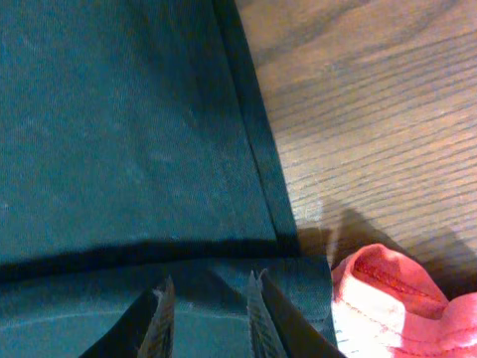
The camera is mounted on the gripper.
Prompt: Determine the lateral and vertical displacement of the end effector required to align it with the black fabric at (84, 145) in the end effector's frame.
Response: left: 2.3 inches, then up: 0.9 inches

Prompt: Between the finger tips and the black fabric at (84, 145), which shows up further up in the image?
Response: the black fabric at (84, 145)

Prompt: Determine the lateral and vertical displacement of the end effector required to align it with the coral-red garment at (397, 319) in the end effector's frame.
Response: right: 3.1 inches, then down: 1.6 inches

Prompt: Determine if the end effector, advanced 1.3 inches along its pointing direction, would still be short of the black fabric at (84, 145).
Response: yes

